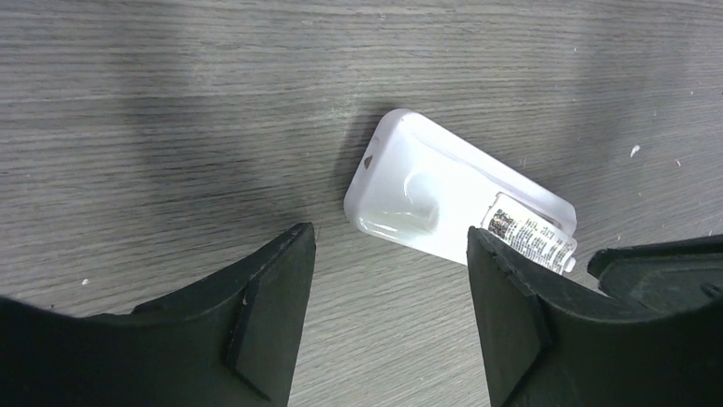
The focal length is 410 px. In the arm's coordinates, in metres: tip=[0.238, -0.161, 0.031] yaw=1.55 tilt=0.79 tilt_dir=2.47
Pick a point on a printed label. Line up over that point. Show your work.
Printed label: pixel (513, 224)
Spot straight below the gripper: (378, 227)
Gap right in the picture: about 0.061 m
Gap up in the picture: about -0.007 m
Picture right, in the arm's axes = (cos(yaw), sin(yaw)) = (cos(1.55), sin(1.55)) = (0.021, 1.000)
Picture up, in the arm's axes = (-sin(yaw), cos(yaw)) = (-1.000, 0.021)
Move = gap right * picture right + gap up * picture up = 0.061 * (0.021, 1.000) + (-0.007) * (-1.000, 0.021) = (0.008, 0.061) m
Target = tip + move = (0.238, -0.161) + (0.008, 0.061) = (0.246, -0.100) m
Distance to move = sqrt(0.008^2 + 0.061^2) = 0.062 m
Already lined up (within 0.02 m)? 0.062 >= 0.02, so no
